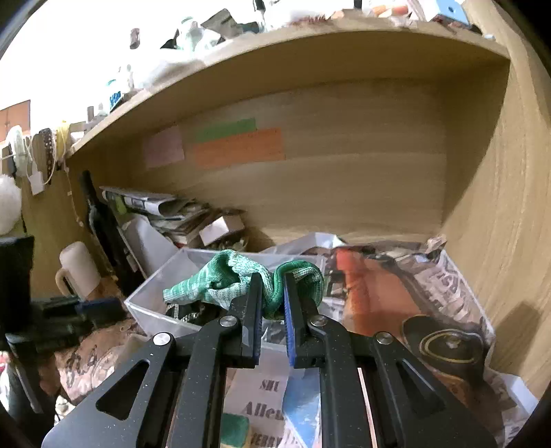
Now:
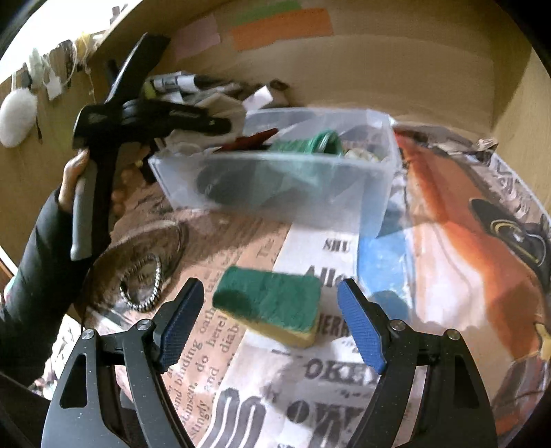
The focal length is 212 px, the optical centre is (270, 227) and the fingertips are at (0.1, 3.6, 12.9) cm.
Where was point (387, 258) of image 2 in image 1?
[307, 395]
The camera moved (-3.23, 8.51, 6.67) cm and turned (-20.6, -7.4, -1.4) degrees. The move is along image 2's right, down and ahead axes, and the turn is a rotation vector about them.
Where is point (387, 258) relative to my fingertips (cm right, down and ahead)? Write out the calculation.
In image 1: (307, 395)
Lens distortion: too large to triangulate
Depth by eye ~ 15.1 cm
Right of the camera ~ 9.3 cm
Down from the camera ~ 2.5 cm
From the fingertips = (right, down, depth) - fingertips = (9.3, 2.5, 15.1) - (0.1, 3.6, 12.9) = (9.2, -1.1, 2.2) cm
Between the fingers? no
